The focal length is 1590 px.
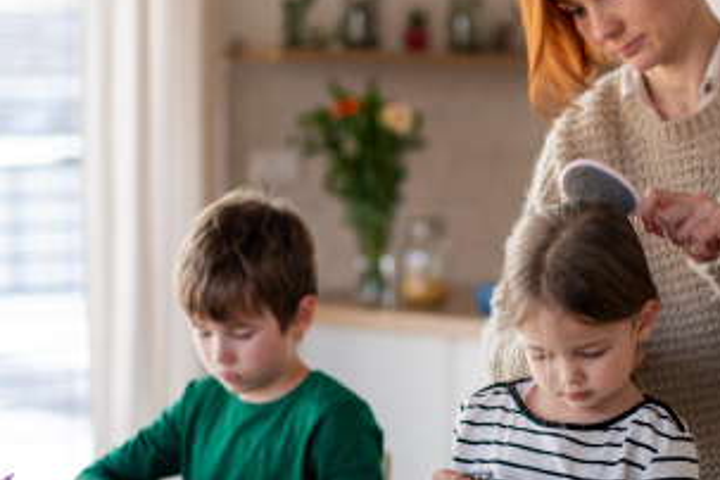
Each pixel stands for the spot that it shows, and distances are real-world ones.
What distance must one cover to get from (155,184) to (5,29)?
52cm

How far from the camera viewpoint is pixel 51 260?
406 centimetres

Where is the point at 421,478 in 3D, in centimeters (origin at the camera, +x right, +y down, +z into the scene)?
(15, 56, 375)

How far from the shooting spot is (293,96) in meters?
4.49

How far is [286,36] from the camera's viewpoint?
14.3ft

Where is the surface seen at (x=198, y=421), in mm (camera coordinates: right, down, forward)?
(-218, 246, 2193)

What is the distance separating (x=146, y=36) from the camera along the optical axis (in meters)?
4.03

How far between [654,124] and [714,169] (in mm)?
100

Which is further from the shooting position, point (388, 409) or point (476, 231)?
point (476, 231)

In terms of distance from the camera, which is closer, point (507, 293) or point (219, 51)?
point (507, 293)

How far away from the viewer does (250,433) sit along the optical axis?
209cm

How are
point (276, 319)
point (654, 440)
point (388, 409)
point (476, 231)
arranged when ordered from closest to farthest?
point (654, 440) < point (276, 319) < point (388, 409) < point (476, 231)

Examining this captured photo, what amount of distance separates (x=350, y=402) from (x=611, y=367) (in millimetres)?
557

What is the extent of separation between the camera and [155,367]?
4045mm

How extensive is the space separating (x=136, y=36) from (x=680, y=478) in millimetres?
2726

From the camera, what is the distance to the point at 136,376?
4.02 m

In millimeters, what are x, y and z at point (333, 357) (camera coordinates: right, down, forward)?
(-65, 296, 4034)

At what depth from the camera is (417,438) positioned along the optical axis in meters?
3.76

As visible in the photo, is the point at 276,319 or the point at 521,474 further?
the point at 276,319

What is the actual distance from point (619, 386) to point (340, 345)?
2.47m

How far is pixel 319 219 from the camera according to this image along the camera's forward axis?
4.54m

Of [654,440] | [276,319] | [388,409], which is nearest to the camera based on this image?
[654,440]

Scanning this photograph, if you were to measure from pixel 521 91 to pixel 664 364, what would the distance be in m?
3.17
